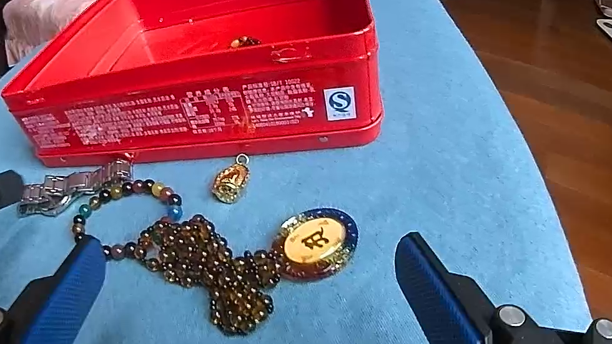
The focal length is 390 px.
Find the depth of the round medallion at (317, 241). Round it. 16 cm
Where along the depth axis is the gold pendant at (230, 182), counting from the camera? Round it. 20 cm
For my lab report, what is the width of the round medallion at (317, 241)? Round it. 3 cm
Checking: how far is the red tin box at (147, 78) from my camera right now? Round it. 20 cm
